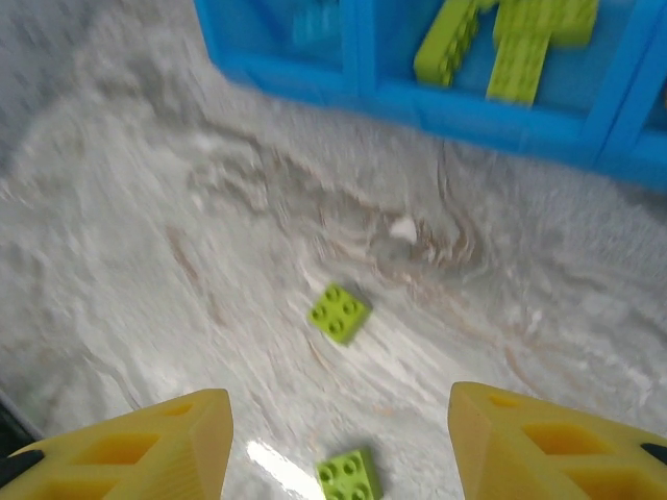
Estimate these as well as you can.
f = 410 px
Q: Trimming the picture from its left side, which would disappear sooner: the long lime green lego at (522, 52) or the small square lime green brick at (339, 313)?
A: The small square lime green brick.
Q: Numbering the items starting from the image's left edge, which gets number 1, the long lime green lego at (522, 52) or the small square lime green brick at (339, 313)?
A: The small square lime green brick.
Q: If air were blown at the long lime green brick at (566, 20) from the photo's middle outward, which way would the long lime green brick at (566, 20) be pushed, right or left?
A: Right.
